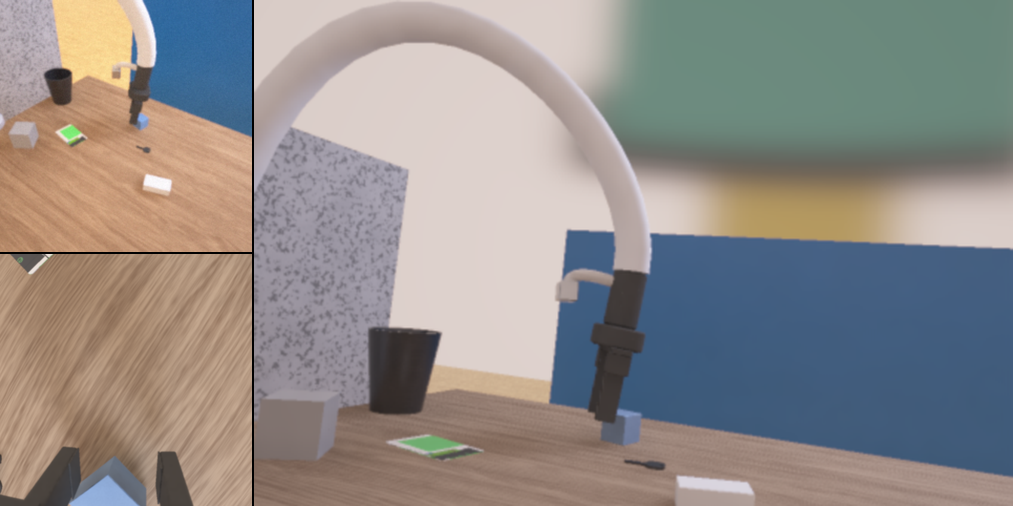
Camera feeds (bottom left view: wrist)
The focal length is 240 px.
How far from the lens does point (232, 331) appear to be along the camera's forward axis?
14.8cm

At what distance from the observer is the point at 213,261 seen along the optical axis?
0.487 ft

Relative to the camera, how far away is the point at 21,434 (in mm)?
161

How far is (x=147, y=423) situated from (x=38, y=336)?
0.097 m

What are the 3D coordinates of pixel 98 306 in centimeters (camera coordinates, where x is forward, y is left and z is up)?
(15.5, 1.9, 5.0)

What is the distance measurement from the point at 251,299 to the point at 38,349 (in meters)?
0.157

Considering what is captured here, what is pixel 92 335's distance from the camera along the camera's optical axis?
15.6 cm

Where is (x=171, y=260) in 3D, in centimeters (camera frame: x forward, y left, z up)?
(15.1, -3.2, 8.5)

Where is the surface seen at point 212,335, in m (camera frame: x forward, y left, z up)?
(0.150, -0.058, 0.030)

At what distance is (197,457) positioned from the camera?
151 millimetres

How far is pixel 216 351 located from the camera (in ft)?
0.491

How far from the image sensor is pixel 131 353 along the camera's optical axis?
0.154m

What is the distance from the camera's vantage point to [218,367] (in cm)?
15.0

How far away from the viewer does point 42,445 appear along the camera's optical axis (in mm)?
160
